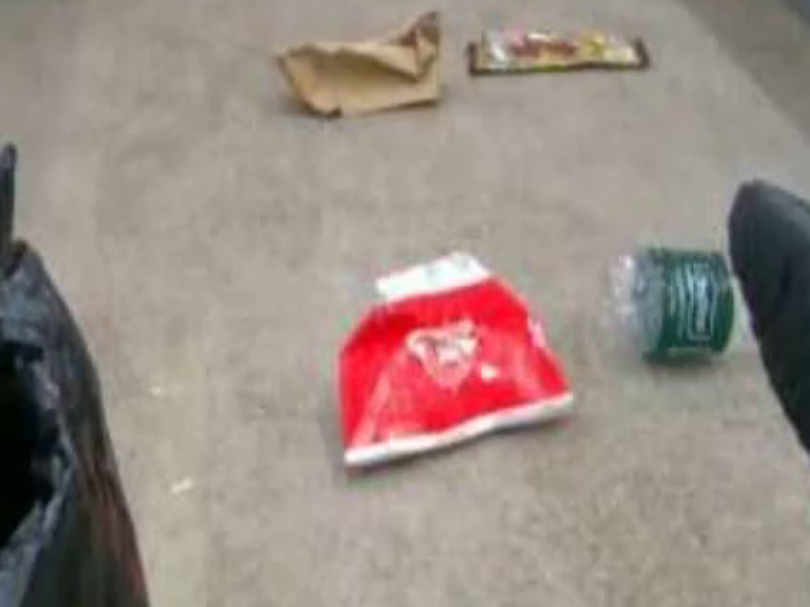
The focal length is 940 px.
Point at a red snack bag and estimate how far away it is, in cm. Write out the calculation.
Position in the image: (447, 365)
Edge pixels: (339, 380), (542, 326)
Size in pixels = √((542 - 339)² + (380 - 326)²) = 210 px
Real size ≈ 15.4 cm
Distance from the camera = focal length · real size / size in pixels = 940 · 15.4 / 210 = 68.9 cm
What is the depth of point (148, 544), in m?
0.615
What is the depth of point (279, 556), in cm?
60.3
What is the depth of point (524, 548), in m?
0.595
